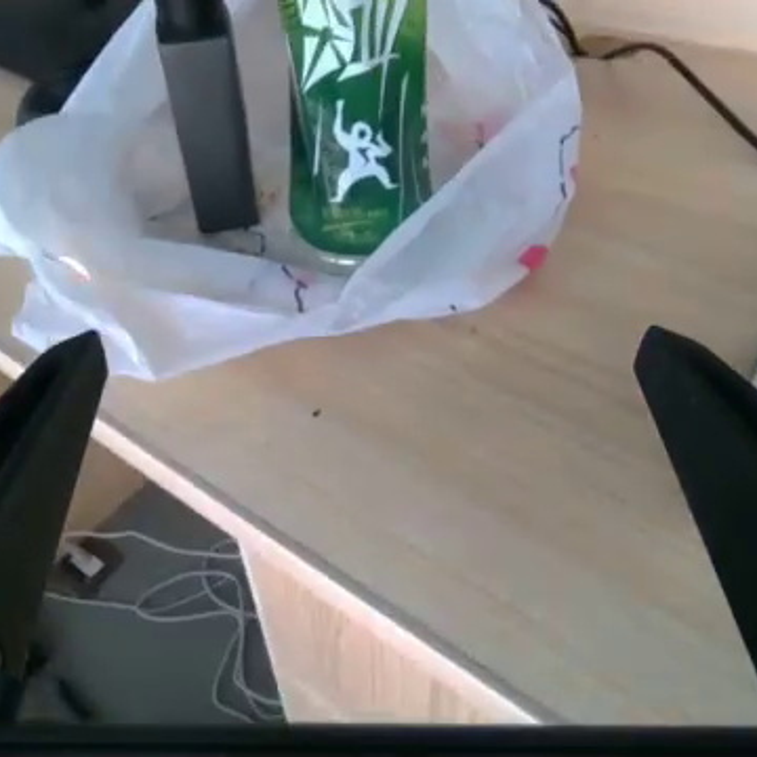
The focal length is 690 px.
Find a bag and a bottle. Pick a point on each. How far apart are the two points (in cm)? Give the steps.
Bag: pixel (72, 202), depth ≈ 32.0 cm
Bottle: pixel (354, 38), depth ≈ 24.5 cm
Gap across the image ≈ 13.4 cm
Depth gap = 32.0 − 24.5 = 7.5 cm
Straight-line distance = √(gap across the image² + depth gap²) = √(13.4² + 7.5²) = 15.4 cm
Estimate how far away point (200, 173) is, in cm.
33.3
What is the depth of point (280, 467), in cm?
26.2
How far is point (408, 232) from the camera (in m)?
0.28
